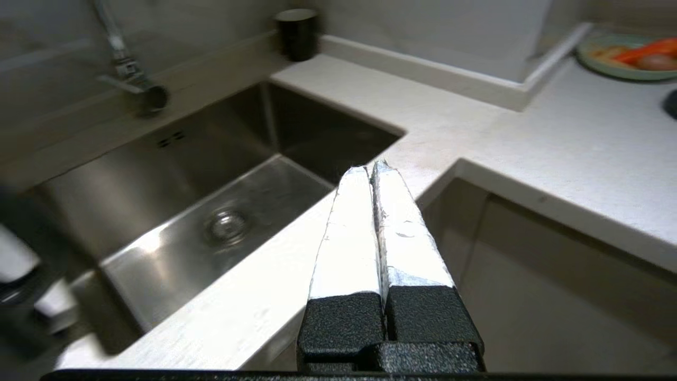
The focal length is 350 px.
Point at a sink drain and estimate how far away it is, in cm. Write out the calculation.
Location: (226, 224)
Endpoints: (207, 227), (246, 227)
Size in pixels = 246 − 207 = 39 px
True size ≈ 8.5 cm
Distance = focal length × true size / size in pixels = 350 × 8.5 / 39 = 76.3 cm
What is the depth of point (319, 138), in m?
0.75
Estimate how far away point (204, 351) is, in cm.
31.2
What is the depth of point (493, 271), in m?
0.62
